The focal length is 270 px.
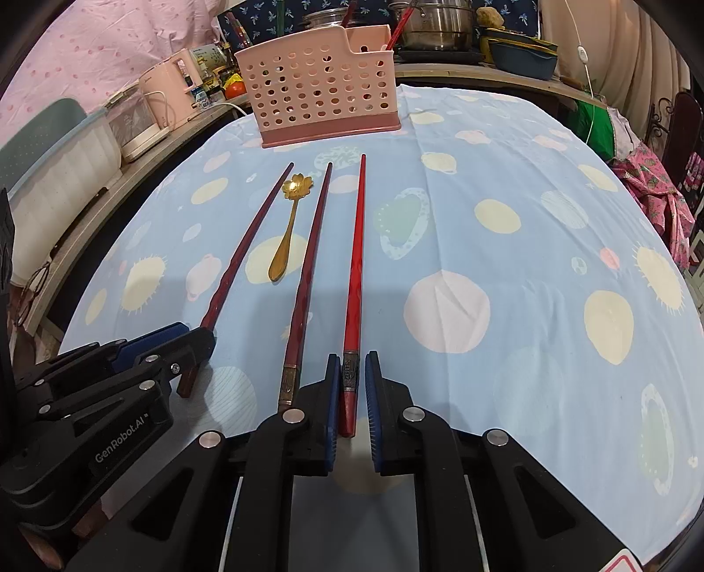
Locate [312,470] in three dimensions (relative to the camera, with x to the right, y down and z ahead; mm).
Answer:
(-11, 49, 64)

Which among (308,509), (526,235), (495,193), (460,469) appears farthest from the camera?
(495,193)

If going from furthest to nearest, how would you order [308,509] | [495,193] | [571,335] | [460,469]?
[495,193]
[571,335]
[308,509]
[460,469]

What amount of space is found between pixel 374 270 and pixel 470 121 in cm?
28.8

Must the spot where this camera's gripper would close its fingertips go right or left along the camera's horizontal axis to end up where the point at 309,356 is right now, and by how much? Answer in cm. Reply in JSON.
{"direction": "left", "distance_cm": 2.3}

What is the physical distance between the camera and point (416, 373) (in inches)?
4.66

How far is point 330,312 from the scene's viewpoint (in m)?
0.146

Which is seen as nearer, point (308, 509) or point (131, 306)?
point (308, 509)

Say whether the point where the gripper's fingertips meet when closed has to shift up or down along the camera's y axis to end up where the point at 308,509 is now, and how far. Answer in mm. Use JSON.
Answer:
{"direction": "down", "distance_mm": 54}

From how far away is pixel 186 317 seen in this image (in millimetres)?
163

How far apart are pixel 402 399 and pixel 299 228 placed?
148mm

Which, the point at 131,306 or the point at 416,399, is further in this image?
the point at 131,306

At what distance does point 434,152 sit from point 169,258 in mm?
273

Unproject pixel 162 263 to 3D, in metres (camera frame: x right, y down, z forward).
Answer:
(-0.179, -0.030, 0.208)

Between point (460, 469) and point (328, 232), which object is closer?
point (460, 469)

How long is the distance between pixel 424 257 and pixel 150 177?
532 mm

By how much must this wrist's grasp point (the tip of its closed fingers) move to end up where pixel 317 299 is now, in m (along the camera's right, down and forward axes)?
(-0.021, -0.034, 0.023)

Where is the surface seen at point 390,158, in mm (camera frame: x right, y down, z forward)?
(35, -131, 236)

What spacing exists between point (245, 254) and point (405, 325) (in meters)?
0.128

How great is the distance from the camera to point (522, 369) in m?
0.108

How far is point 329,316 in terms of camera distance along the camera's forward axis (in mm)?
145

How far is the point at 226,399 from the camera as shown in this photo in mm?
125

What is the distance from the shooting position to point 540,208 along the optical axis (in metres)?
0.166

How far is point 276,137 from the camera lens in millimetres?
307

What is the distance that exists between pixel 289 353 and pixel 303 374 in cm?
1.4

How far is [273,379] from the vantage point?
12.8 cm

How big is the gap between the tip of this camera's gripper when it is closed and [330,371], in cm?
2.7
